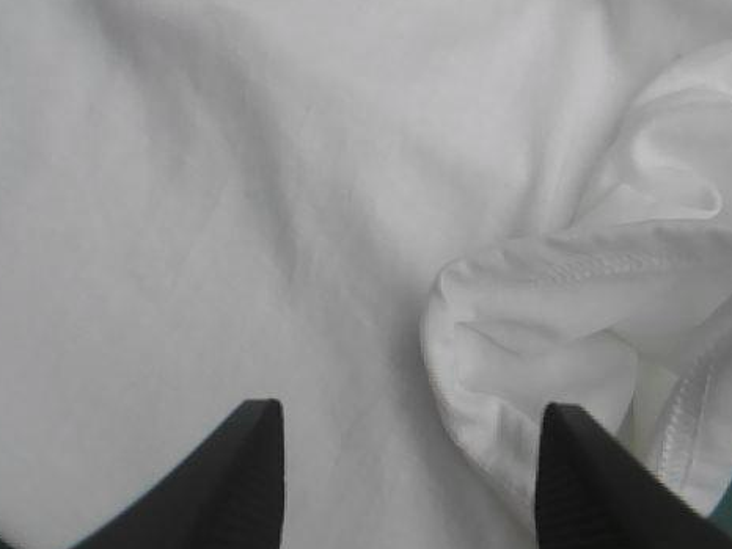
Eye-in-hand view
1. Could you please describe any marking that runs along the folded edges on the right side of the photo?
A line of small, closely spaced stitches runs along the folded edges.
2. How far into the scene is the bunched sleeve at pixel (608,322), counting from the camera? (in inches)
It's about 8.8 in away.
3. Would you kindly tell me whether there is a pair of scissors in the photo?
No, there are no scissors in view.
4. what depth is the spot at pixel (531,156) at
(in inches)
I'd say 9.4 in.
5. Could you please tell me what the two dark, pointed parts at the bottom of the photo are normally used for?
They look like gripper fingers, which are normally used for grasping and holding things.
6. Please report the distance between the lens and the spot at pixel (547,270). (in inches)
Somewhere near 8.5 in.
